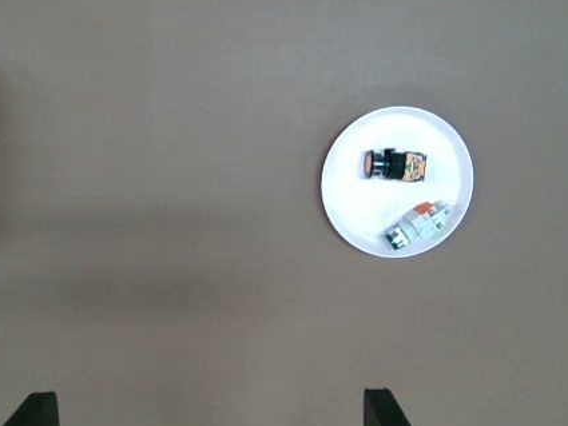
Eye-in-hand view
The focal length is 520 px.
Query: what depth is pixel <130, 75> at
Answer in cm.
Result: It's 61.4 centimeters away.
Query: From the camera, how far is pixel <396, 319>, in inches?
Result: Around 27.0 inches.
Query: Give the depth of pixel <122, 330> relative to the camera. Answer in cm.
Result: The camera is 66.7 centimeters from pixel <122, 330>.
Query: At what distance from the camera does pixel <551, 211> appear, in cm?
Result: Roughly 67.3 centimeters from the viewpoint.
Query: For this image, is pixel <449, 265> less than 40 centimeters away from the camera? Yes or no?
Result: No
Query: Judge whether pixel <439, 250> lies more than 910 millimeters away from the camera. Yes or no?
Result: No
